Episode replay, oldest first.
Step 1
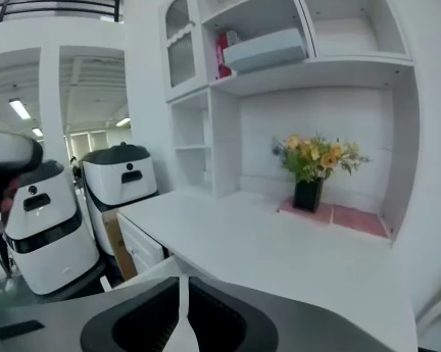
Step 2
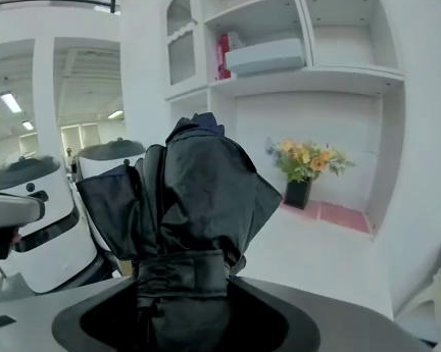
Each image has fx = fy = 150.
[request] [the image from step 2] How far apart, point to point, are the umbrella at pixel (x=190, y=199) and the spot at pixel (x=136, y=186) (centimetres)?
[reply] 3.6
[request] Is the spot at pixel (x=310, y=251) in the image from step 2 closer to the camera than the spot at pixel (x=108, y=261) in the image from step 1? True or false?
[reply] True
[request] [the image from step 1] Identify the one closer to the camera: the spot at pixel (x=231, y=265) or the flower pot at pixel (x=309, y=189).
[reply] spot at pixel (x=231, y=265)
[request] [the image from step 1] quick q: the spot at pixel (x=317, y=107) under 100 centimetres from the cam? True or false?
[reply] True
